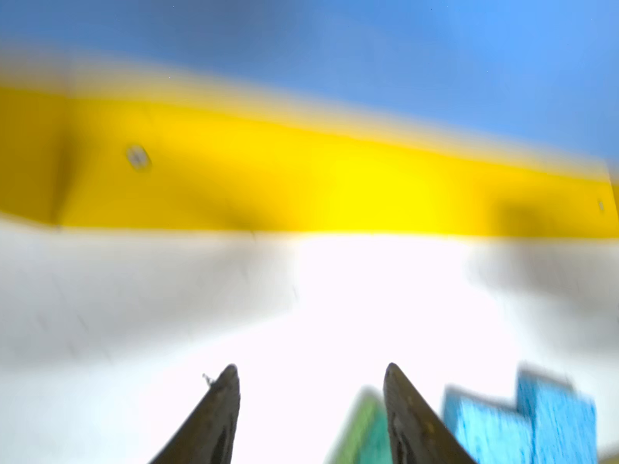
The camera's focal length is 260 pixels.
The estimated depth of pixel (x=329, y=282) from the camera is 7 in.
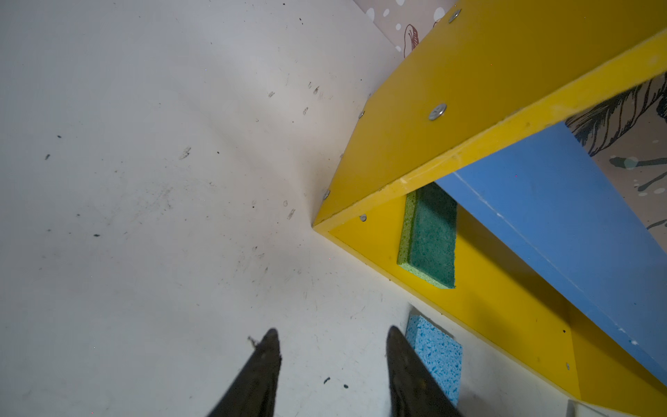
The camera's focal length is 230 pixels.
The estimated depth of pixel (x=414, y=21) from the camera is 16 in.
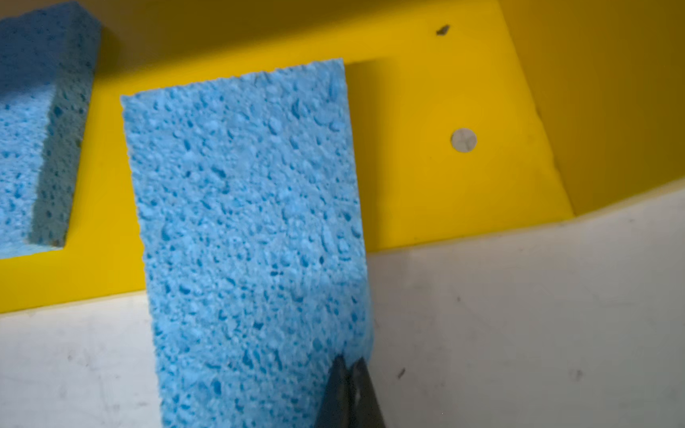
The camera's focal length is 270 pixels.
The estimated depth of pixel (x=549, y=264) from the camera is 4 in.
